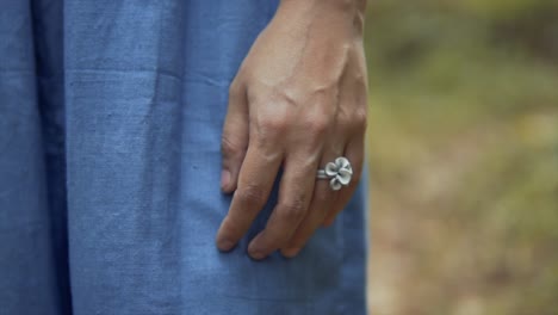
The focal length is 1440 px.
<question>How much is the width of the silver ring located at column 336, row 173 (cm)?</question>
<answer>2</answer>
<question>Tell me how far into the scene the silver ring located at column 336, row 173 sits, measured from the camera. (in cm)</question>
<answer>90</answer>
